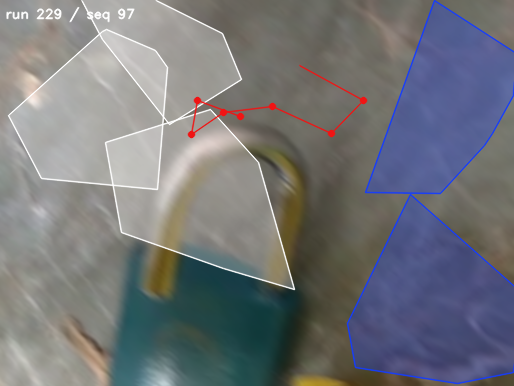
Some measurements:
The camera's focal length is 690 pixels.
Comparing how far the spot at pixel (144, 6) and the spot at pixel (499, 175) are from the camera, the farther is the spot at pixel (144, 6).
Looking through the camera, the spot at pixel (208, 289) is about 10 centimetres away.
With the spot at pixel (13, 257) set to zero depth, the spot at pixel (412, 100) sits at -6 centimetres.
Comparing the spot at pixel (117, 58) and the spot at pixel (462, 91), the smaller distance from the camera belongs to the spot at pixel (462, 91).
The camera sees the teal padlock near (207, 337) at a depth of 10 centimetres.
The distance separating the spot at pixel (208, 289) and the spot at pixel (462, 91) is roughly 4 centimetres.
